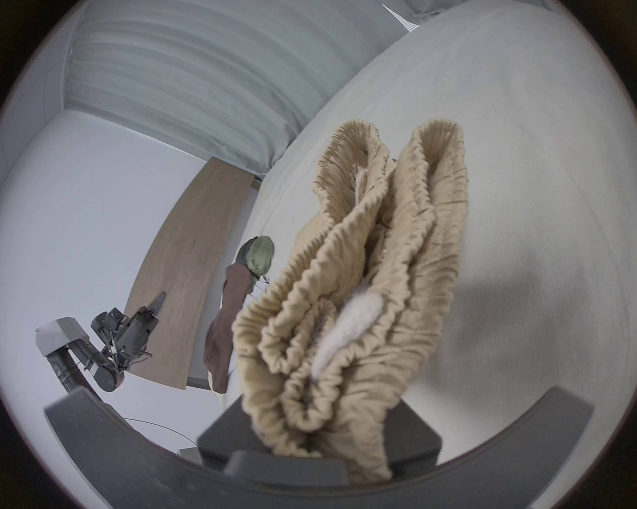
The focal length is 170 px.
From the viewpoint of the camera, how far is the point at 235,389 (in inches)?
13.85

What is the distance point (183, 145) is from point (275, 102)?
31.14 inches

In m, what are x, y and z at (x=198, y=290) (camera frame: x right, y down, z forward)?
(-0.631, 0.185, 0.790)

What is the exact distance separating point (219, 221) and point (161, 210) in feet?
1.304

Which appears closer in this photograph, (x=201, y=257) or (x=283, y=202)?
(x=283, y=202)

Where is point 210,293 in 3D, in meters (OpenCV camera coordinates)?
(-0.584, 0.207, 0.837)

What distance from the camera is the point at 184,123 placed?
0.840 meters

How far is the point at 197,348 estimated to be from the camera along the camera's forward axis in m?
0.703

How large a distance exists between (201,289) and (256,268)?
0.577m

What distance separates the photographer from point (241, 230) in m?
1.083

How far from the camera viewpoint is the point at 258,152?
3.705 ft

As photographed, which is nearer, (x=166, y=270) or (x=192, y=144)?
(x=166, y=270)

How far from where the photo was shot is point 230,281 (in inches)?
21.06

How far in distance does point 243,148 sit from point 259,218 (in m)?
0.760

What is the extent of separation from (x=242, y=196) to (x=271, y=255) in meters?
0.941

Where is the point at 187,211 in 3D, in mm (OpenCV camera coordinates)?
(-804, -270, 889)

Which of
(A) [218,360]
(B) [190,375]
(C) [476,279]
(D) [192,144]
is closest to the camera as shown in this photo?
(C) [476,279]

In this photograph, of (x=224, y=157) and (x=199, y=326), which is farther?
(x=224, y=157)

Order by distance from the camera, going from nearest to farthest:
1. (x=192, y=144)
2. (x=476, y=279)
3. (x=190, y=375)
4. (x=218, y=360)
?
(x=476, y=279) < (x=218, y=360) < (x=190, y=375) < (x=192, y=144)

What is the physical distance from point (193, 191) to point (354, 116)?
42.79 inches

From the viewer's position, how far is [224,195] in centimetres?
108.1

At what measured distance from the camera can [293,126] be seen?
37.60 inches

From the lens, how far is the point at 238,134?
994mm
